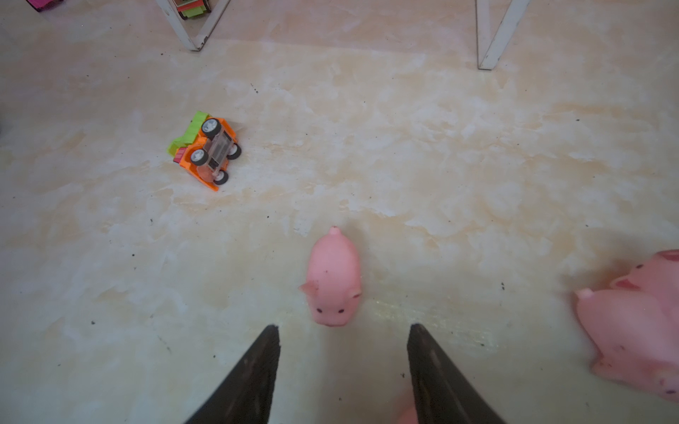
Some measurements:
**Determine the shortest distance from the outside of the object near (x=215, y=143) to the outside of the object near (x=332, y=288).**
Approx. 89 mm

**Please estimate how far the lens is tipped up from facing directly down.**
Approx. 22 degrees

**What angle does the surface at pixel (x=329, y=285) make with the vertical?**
Approx. 88 degrees

